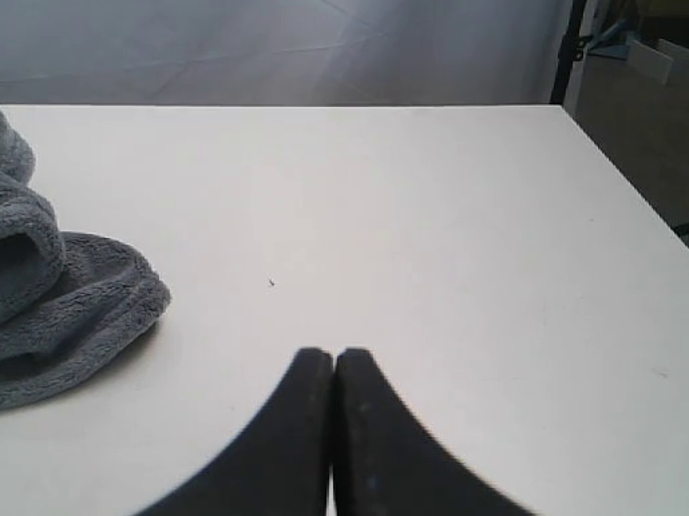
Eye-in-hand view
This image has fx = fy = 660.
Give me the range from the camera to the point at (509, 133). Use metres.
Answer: Its depth is about 0.670 m.
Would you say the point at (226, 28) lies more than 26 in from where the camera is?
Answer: Yep
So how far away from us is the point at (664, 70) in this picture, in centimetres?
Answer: The camera is 305.5 cm from the point at (664, 70).
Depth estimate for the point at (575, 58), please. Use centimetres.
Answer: 120.1 cm from the camera.
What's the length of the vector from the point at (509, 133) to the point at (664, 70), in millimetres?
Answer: About 2806 mm apart.
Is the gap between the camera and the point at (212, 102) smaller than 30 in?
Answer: Nope
